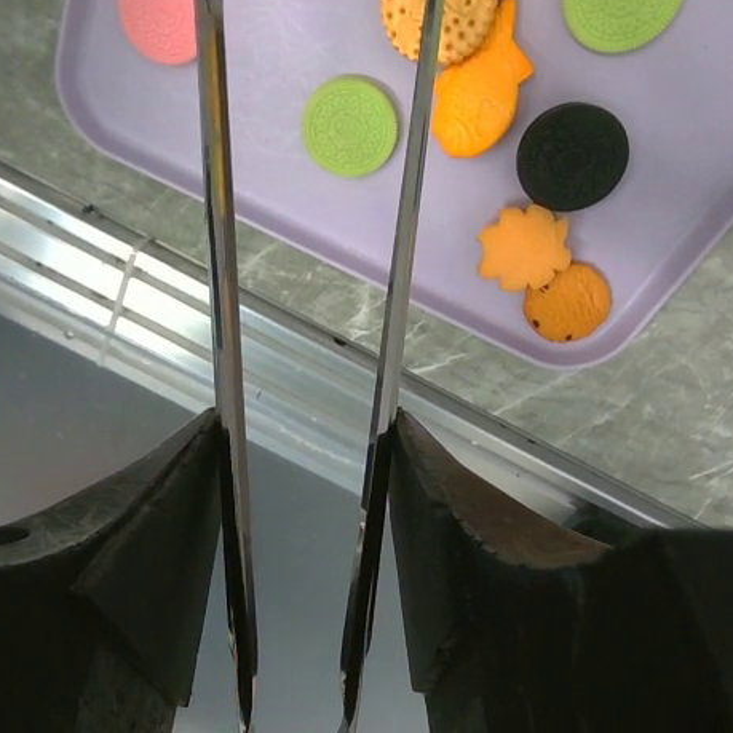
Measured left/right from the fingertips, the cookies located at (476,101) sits 7 cm to the right.
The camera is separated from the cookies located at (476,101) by 26 cm.
